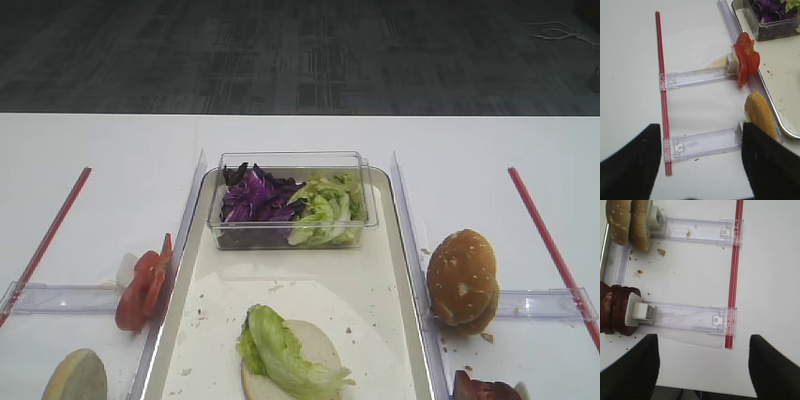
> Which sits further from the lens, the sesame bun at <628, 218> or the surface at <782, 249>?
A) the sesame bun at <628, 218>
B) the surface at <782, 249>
B) the surface at <782, 249>
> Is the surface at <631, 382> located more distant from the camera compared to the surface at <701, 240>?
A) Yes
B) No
B) No
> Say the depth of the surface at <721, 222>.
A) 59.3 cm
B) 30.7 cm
B) 30.7 cm
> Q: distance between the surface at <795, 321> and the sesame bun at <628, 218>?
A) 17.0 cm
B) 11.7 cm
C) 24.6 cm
C) 24.6 cm
